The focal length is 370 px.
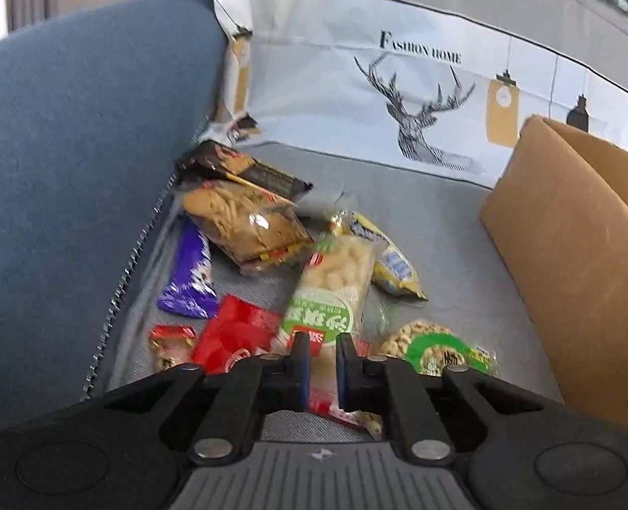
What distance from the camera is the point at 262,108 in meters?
0.484

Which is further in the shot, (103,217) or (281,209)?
(281,209)

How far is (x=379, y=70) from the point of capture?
484 mm

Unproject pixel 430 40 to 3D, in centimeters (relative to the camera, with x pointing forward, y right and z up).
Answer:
(47.1, 17.4, 32.6)

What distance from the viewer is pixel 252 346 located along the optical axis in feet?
0.690

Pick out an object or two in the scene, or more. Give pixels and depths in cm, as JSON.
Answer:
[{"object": "purple bar", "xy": [190, 278], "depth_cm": 22.9}, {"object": "blue cushion", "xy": [46, 178], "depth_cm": 11.7}, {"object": "round nut pack", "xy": [436, 350], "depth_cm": 19.8}, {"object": "yellow packet", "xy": [387, 260], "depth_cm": 26.0}, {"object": "red packet", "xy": [235, 340], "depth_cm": 21.3}, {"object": "grey sofa seat", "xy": [444, 228], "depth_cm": 35.0}]

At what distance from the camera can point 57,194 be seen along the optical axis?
0.124 meters

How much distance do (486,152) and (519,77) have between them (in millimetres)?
159

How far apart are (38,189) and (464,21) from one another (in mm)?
591

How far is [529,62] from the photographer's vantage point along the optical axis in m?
0.478

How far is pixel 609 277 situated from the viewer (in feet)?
0.633

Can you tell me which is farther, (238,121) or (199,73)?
(238,121)

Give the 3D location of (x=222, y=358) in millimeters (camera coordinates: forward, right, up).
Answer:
(203, -53, -60)

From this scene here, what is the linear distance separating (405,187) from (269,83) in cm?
25.4

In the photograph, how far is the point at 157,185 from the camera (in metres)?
0.250

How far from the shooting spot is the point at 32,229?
0.108 metres

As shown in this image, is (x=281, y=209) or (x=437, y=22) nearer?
(x=281, y=209)

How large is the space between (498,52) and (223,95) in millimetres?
434
